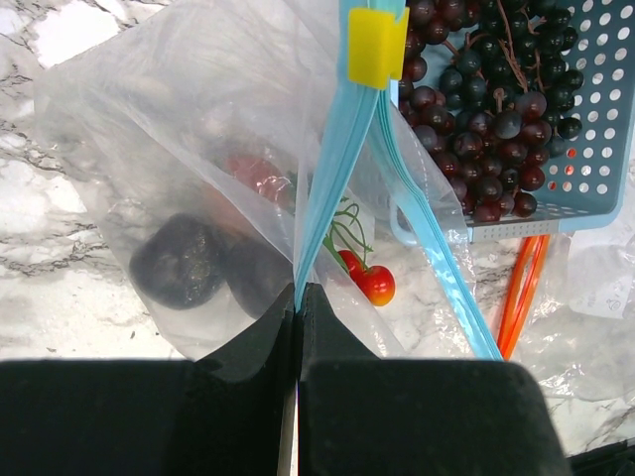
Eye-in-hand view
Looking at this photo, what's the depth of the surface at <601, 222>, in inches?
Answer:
approx. 12.3in
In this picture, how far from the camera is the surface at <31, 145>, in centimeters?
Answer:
approx. 25.6cm
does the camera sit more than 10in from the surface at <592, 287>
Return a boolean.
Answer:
true
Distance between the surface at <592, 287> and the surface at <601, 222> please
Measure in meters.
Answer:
approx. 0.092m
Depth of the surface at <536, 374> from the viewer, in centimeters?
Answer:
approx. 44.0cm
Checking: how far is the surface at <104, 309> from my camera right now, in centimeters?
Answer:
approx. 28.9cm
